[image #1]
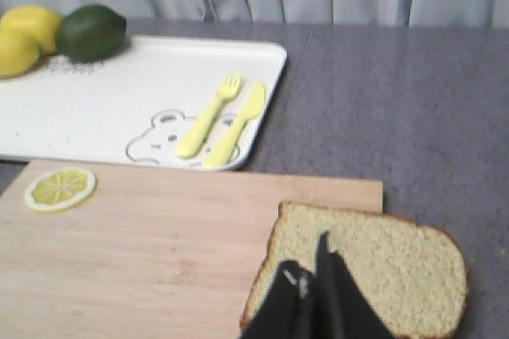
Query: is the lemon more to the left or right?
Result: Left
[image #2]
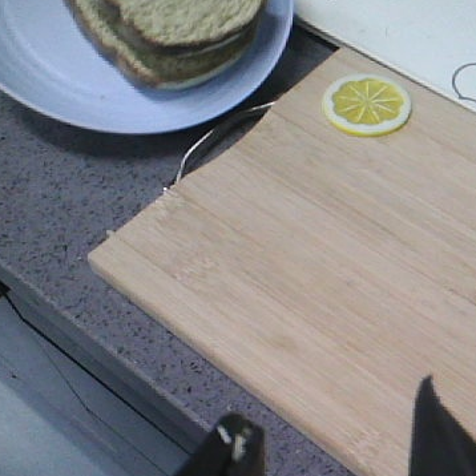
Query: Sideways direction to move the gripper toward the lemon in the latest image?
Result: Right
